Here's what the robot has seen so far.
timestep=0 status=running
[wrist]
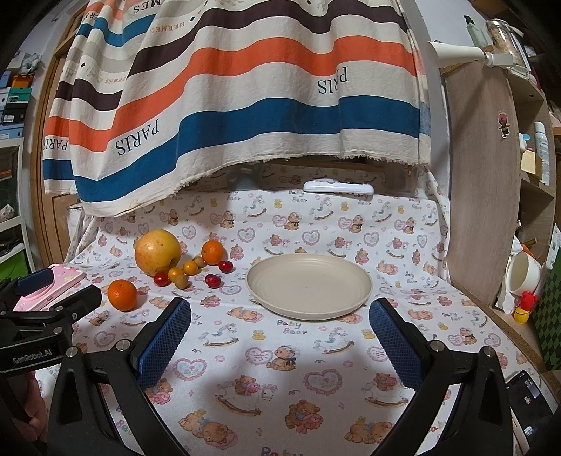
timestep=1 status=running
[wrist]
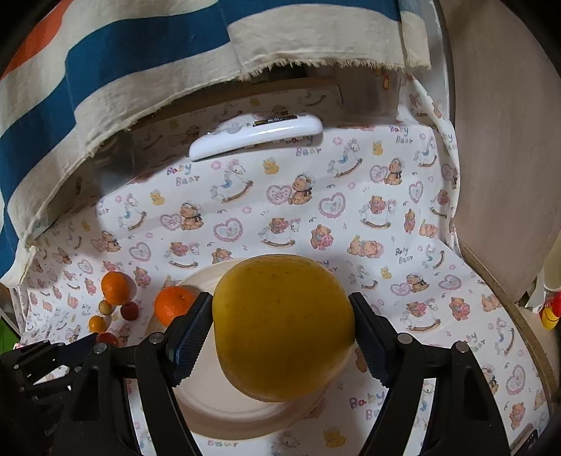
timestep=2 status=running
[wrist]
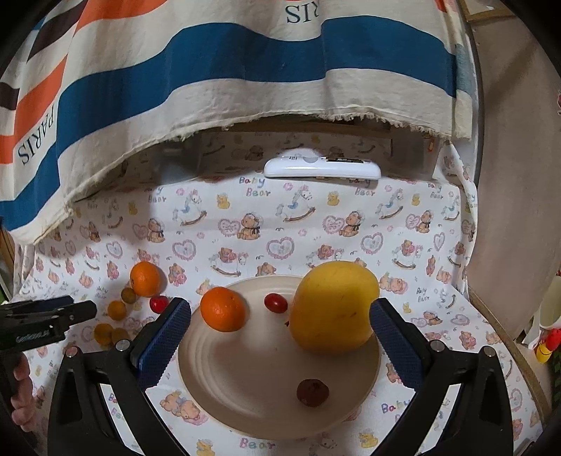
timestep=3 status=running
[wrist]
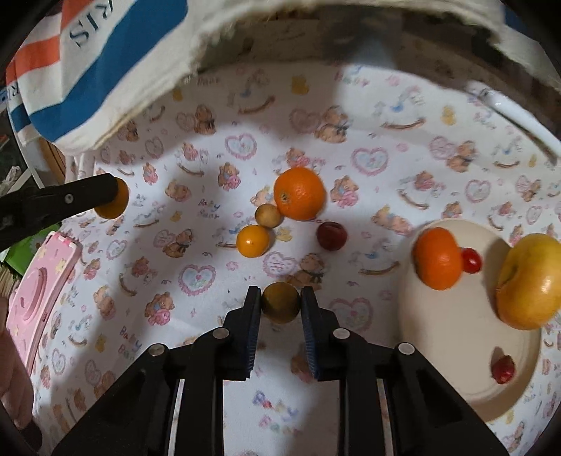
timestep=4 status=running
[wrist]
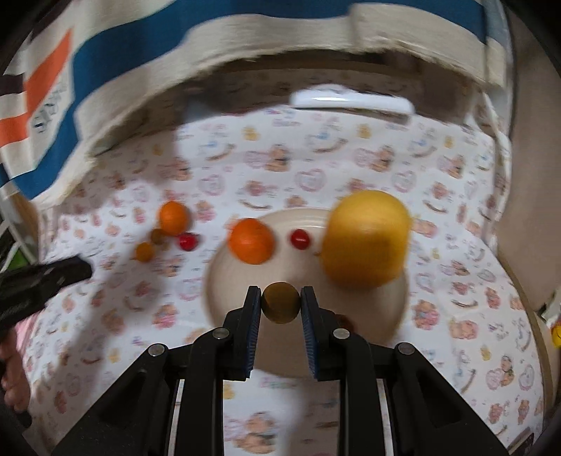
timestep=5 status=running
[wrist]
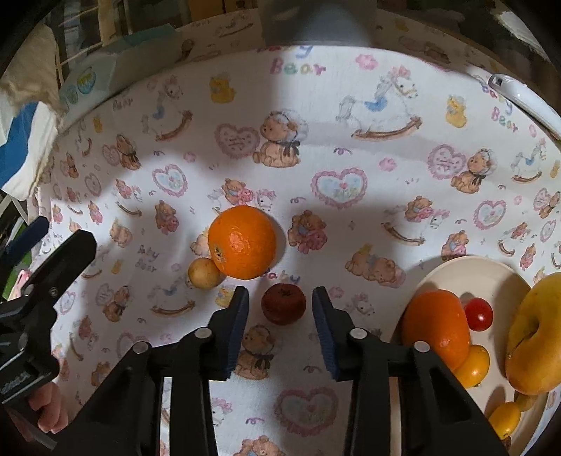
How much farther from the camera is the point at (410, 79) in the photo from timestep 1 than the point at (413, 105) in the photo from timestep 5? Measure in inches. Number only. 4.7
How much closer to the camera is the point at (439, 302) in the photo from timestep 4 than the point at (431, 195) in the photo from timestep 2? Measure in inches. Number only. 3.4
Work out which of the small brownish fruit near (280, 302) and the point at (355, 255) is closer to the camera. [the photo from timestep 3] small brownish fruit near (280, 302)
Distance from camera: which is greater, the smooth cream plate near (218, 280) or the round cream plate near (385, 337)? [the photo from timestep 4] smooth cream plate
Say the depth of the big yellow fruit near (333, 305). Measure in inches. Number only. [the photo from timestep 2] 6.0
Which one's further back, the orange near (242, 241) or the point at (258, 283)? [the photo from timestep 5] point at (258, 283)
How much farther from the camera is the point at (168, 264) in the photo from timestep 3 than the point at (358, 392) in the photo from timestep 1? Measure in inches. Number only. 2.1
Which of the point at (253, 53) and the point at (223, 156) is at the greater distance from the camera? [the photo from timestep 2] point at (223, 156)
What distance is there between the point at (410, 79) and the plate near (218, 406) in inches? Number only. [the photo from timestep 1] 17.3
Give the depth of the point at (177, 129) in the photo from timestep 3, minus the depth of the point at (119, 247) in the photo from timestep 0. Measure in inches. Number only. -9.4
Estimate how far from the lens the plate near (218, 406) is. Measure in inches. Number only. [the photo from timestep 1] 5.4
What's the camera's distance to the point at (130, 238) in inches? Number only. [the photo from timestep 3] 8.5
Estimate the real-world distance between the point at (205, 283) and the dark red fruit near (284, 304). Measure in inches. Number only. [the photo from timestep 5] 2.3
